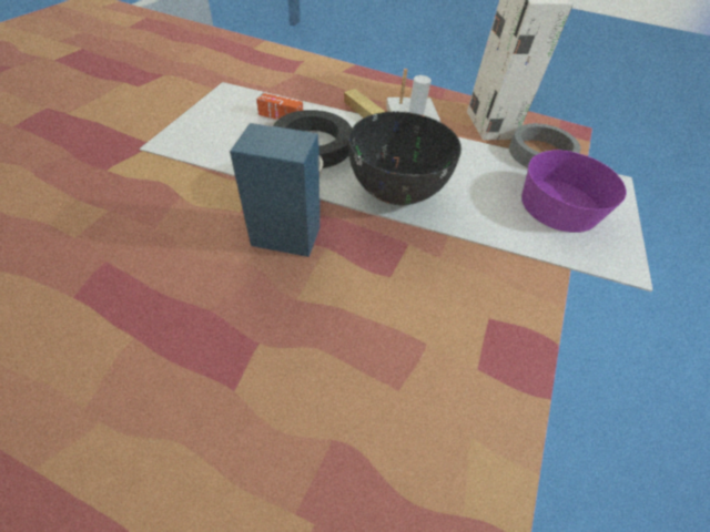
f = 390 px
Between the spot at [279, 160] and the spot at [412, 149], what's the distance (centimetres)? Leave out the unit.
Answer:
24.6
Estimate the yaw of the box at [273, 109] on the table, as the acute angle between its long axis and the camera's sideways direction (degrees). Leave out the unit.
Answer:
18
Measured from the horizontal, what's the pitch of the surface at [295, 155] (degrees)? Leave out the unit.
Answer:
1
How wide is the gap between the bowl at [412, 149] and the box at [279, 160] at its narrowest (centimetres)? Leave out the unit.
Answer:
5.5
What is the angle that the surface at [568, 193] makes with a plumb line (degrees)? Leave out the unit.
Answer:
90
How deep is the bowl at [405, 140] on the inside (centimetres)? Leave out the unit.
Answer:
6.6
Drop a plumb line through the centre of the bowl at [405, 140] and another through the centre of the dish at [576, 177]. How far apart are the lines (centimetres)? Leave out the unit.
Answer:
21.7
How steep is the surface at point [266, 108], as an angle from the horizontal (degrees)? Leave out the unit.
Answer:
89
